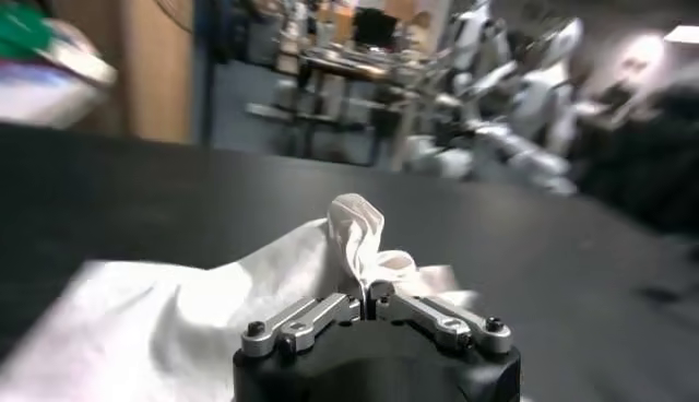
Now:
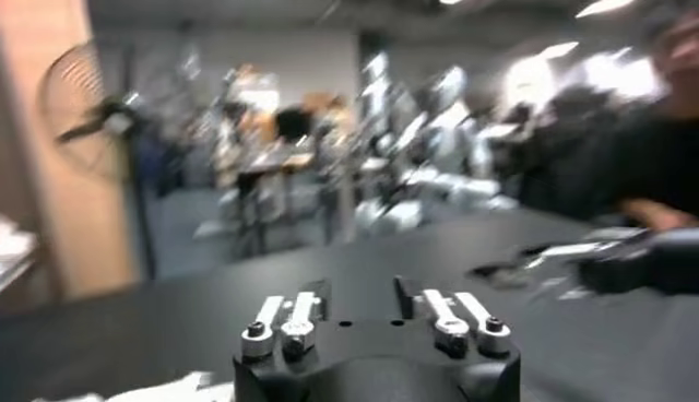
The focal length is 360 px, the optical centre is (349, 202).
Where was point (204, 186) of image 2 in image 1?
[265, 64]
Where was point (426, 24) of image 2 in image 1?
out of view
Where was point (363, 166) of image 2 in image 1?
[438, 99]
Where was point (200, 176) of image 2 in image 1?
[262, 52]
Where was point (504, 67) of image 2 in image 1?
[619, 36]
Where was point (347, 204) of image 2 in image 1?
[405, 133]
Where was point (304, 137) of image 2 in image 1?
[377, 46]
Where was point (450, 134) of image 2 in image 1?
[540, 95]
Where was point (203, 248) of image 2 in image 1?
[252, 128]
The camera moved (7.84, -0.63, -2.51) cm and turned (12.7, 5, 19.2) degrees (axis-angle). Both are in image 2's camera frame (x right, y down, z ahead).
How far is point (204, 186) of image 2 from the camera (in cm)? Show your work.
In image 1: (265, 64)
Lens distortion: small
With the camera's turn undone = (265, 64) rotated by (-12.7, -5, -19.2) degrees = (209, 185)
Disparity in x = 209 - 204 = 5 px, too small to triangulate
Depth by eye ~ 593.0 cm
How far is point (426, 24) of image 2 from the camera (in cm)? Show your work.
In image 1: out of view, so can't triangulate
Depth by eye ~ 711.3 cm
